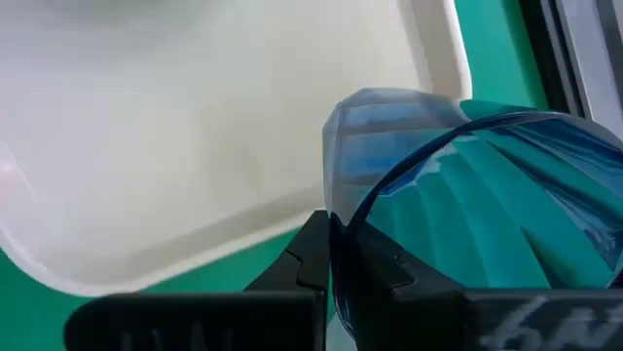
So how far away from us is the surface at (x=349, y=68) in this picture?
A) 249 mm
B) 129 mm
-> A
i need the depth for the surface at (x=554, y=108)
A) 627 mm
B) 421 mm
C) 190 mm
D) 283 mm
-> D
How far is the surface at (x=256, y=46) from where the picture was taken?
A) 622 mm
B) 235 mm
C) 382 mm
-> B
The surface at (x=137, y=326) is less than 23 mm from camera, true?
A) No
B) Yes
-> A
